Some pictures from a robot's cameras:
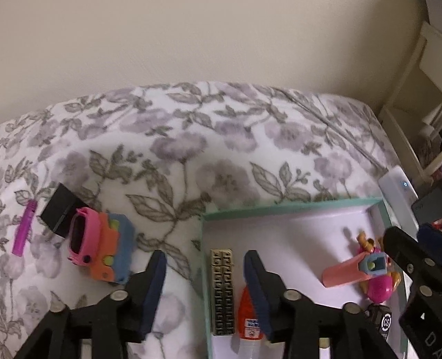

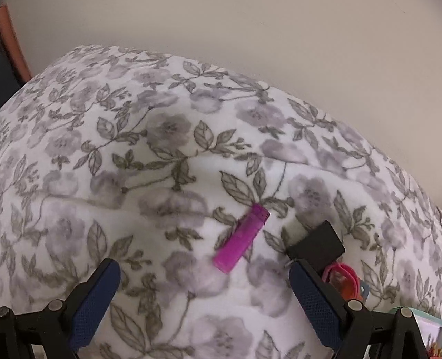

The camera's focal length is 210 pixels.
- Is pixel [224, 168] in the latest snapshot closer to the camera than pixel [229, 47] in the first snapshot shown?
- Yes.
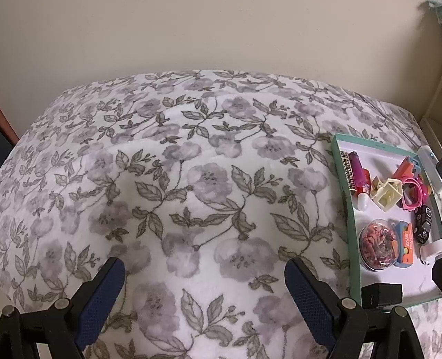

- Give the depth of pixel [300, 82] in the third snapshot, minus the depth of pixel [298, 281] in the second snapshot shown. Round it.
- 40cm.
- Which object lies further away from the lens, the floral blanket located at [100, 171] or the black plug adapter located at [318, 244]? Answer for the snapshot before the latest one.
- The floral blanket.
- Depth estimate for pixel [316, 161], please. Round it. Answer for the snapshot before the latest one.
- Roughly 28cm.
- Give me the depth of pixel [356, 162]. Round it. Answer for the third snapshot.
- Roughly 31cm.
